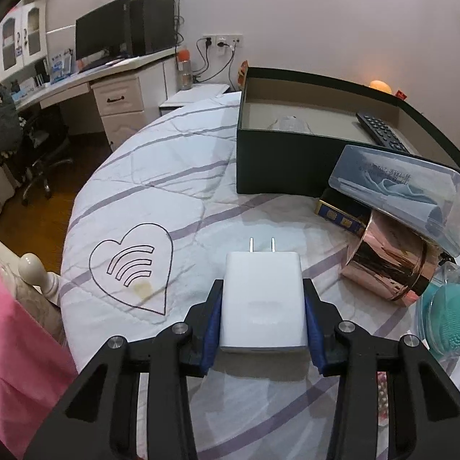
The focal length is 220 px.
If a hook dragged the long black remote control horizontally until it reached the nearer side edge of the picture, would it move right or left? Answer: Right
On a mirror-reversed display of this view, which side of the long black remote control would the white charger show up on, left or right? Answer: Right
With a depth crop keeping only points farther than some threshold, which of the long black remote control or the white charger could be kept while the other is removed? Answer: The long black remote control
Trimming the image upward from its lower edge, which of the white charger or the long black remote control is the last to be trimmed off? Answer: The long black remote control
